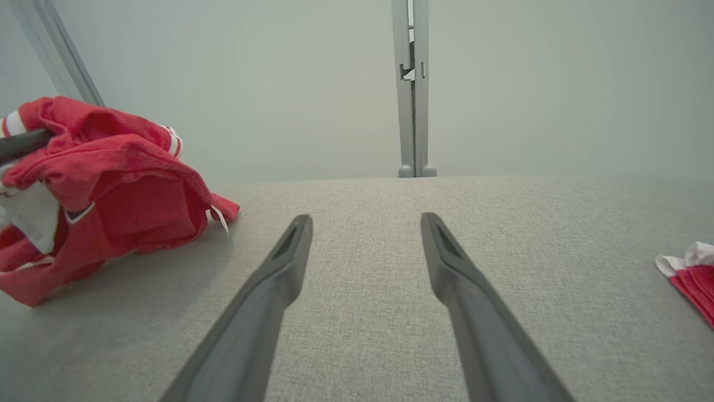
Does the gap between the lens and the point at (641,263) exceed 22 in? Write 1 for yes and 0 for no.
0

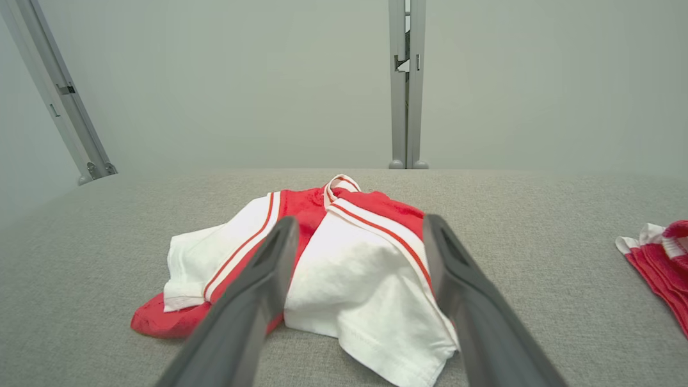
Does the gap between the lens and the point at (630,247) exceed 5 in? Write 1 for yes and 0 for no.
1

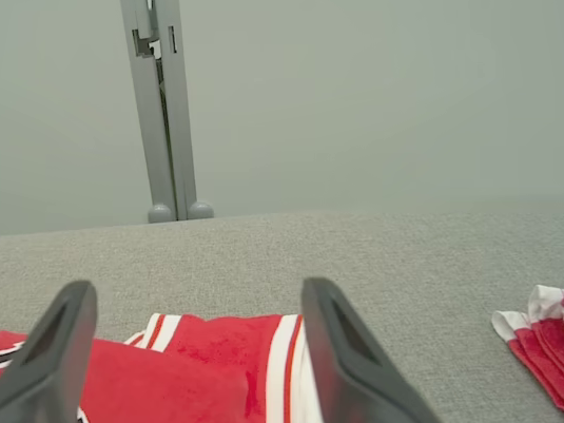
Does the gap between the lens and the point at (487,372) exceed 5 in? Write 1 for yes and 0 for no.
1

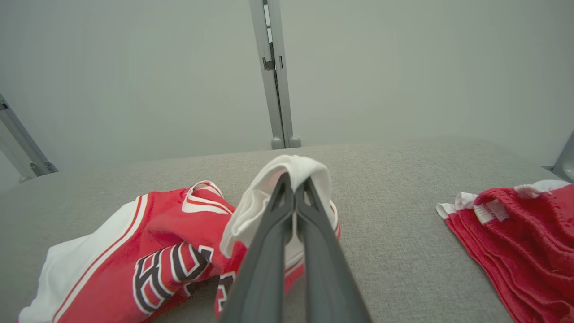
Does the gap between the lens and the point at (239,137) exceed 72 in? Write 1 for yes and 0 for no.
0

